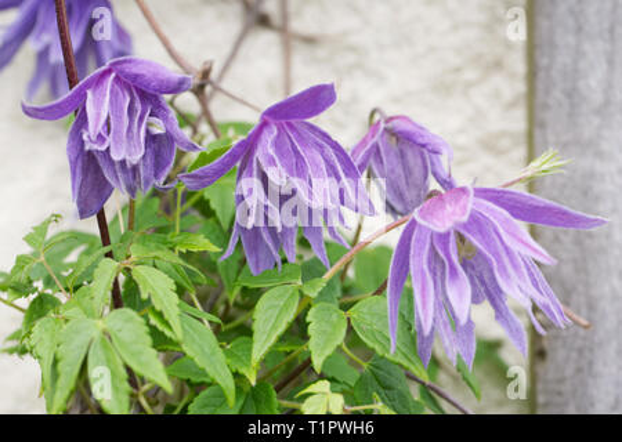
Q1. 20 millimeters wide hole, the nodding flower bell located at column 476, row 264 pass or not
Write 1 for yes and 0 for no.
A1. 0

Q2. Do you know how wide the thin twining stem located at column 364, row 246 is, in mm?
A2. 2 millimeters

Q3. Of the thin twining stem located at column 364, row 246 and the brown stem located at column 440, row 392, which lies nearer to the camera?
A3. the thin twining stem

